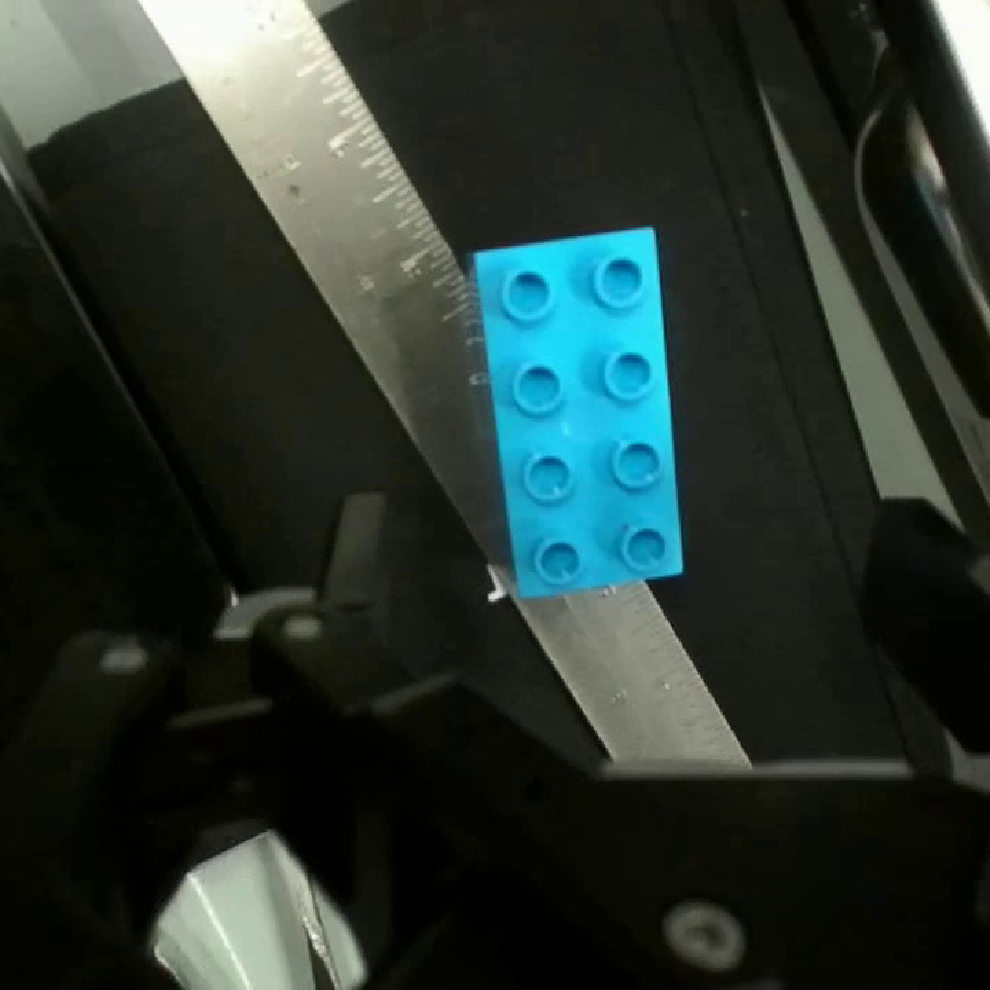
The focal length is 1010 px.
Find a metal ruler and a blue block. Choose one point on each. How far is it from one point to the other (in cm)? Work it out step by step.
Metal ruler: pixel (253, 50), depth ≈ 18.3 cm
Blue block: pixel (564, 290), depth ≈ 17.4 cm
Offset in the image plane ≈ 7.2 cm
Depth offset = 18.3 − 17.4 = 0.9 cm
Total distance = √(offset in the image plane² + depth offset²) = √(7.2² + 0.9²) = 7.3 cm
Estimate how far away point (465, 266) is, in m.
0.20
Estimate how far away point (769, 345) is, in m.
0.21
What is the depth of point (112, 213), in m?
0.19
